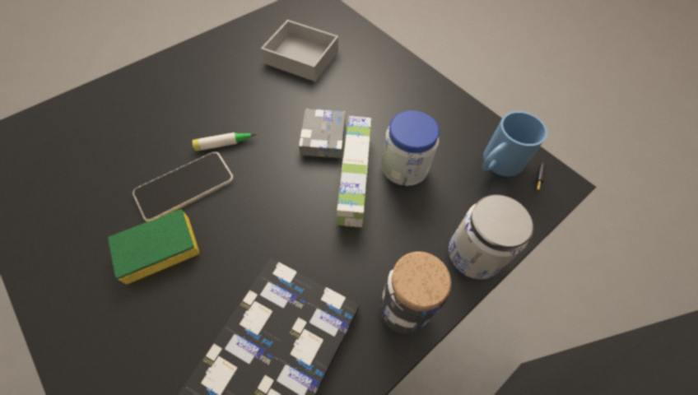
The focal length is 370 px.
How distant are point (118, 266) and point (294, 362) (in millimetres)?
273

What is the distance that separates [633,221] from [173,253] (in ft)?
5.574

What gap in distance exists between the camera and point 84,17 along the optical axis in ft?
6.846

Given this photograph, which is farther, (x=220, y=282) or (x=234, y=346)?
(x=220, y=282)

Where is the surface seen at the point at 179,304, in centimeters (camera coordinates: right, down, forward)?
(-23.1, 14.7, 50.5)

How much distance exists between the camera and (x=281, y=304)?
0.484 m

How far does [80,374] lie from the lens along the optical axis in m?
0.459

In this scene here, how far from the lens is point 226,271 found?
53.0 cm

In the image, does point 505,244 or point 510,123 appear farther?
point 510,123

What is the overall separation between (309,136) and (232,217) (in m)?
0.185

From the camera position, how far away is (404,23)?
2124mm

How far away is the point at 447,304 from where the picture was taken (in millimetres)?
513

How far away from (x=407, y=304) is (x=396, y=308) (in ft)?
0.095

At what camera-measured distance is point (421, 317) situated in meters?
0.404

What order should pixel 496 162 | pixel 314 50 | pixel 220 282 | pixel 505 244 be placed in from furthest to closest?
pixel 314 50
pixel 496 162
pixel 220 282
pixel 505 244

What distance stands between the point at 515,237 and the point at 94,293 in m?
0.563

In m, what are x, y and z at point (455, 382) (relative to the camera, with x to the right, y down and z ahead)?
(0.339, 0.588, 1.175)

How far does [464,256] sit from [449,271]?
5.0cm

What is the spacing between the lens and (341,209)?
532 mm

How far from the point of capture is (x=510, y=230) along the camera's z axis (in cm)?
44.9

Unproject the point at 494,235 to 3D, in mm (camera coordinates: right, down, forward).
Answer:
(175, 46, 445)

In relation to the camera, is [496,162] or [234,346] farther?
[496,162]

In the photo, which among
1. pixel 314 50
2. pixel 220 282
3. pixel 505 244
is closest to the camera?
pixel 505 244
